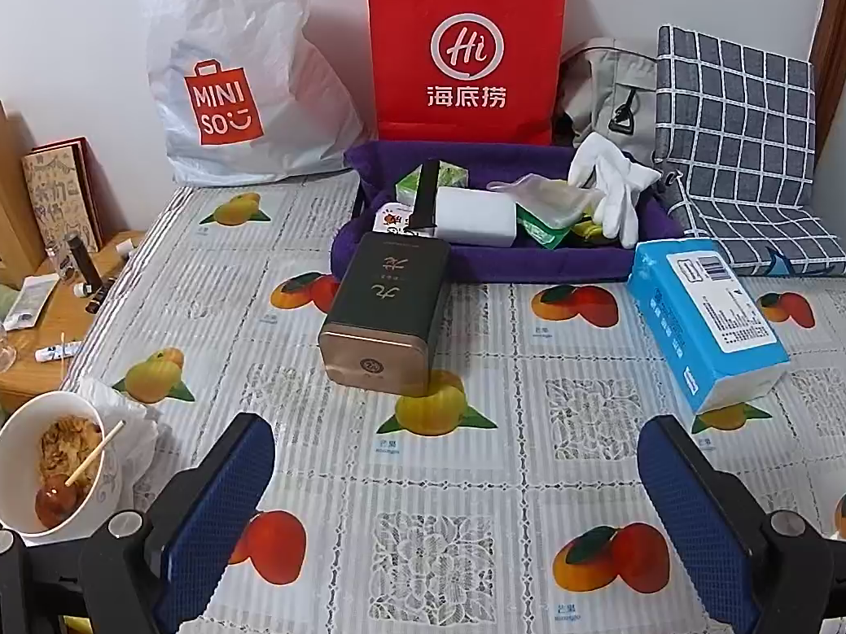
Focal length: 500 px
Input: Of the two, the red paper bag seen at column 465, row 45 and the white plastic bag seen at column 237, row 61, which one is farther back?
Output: the red paper bag
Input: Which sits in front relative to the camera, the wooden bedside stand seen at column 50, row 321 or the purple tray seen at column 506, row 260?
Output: the purple tray
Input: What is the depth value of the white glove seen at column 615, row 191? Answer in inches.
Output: approx. 19.0 in
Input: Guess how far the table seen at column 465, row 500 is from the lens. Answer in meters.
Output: approx. 0.322 m
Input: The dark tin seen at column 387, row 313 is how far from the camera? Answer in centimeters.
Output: approx. 36.1 cm
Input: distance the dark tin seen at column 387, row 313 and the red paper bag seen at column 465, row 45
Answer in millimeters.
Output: approx. 355 mm
